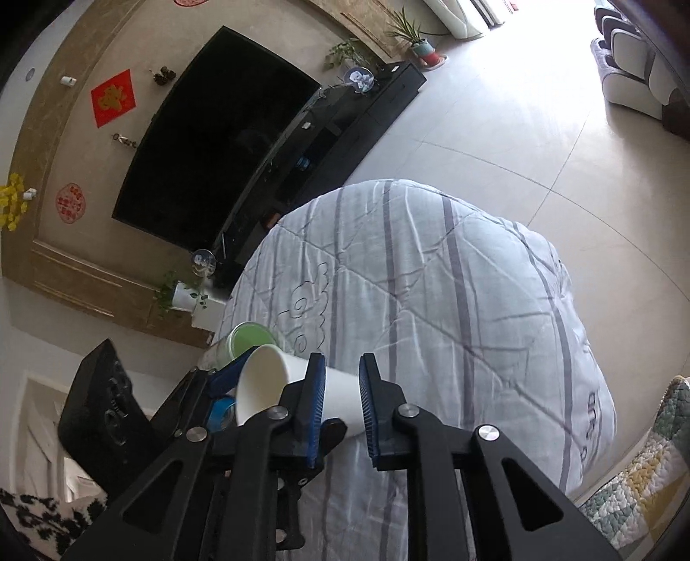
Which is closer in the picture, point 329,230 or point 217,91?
point 329,230

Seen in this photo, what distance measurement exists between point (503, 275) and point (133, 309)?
2.408 metres

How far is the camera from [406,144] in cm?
131.7

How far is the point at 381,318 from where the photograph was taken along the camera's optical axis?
0.214 m

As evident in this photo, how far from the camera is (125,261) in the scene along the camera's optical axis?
1.521 m

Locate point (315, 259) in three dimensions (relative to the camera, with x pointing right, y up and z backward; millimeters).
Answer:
(-29, 43, -308)

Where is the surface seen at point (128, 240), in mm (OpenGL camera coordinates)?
(-1534, 405, -1451)

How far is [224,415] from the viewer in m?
0.262

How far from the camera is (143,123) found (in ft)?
3.598

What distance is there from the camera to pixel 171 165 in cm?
127.6

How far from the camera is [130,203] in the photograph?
125.3 cm

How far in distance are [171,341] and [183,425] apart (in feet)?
7.948

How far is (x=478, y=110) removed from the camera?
39.43 inches

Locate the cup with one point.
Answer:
(340, 397)

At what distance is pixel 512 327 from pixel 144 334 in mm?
2573

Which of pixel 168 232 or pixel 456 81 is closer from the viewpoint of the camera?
pixel 456 81

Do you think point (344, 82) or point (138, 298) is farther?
point (138, 298)

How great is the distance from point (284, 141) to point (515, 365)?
1.840 meters
